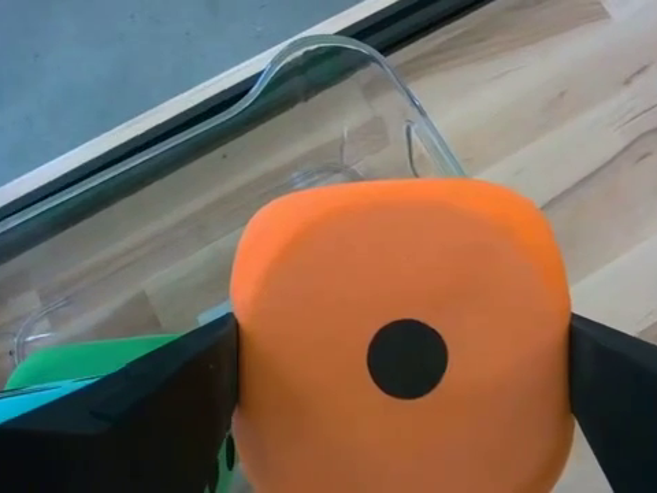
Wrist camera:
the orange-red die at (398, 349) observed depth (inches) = 3.6
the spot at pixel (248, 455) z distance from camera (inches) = 3.7
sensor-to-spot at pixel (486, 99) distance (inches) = 10.9
